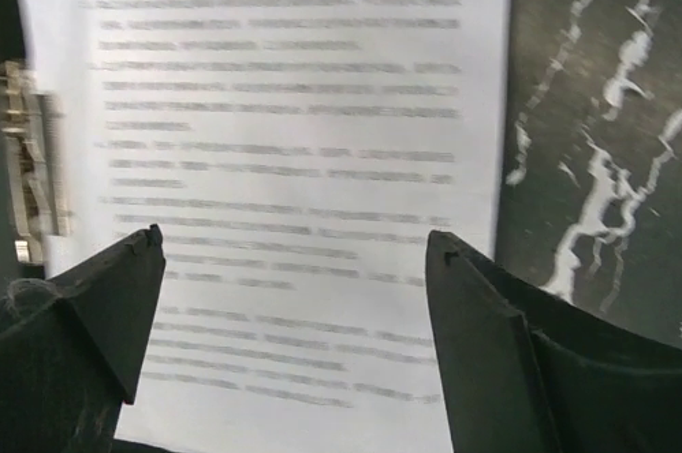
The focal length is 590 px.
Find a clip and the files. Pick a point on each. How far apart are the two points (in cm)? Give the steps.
Clip: pixel (32, 169), depth ≈ 29.1 cm
Files: pixel (287, 72), depth ≈ 25.1 cm
Difference in the image plane ≈ 13.5 cm
Depth difference = 29.1 - 25.1 = 4.0 cm
Total distance = sqrt(difference in the image plane^2 + depth difference^2) = sqrt(13.5^2 + 4.0^2) = 14.1 cm
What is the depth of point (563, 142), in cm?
23.4
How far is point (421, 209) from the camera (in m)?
0.248
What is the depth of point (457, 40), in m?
0.233
